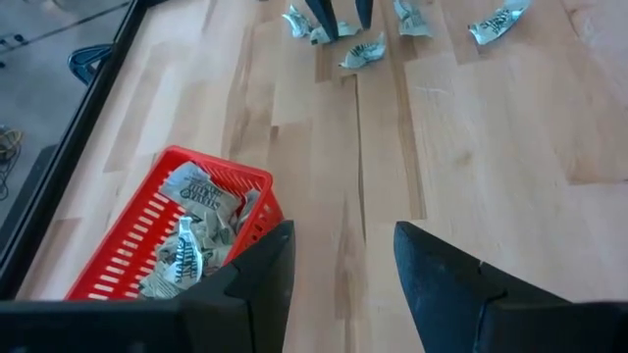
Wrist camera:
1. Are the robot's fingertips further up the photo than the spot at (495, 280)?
yes
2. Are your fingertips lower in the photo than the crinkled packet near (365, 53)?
yes
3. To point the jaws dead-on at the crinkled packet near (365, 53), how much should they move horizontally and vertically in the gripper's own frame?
0.036 m right, then 0.065 m up
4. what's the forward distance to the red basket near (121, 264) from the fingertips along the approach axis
0.106 m
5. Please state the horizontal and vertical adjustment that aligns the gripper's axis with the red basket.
0.159 m left, then 0.087 m down
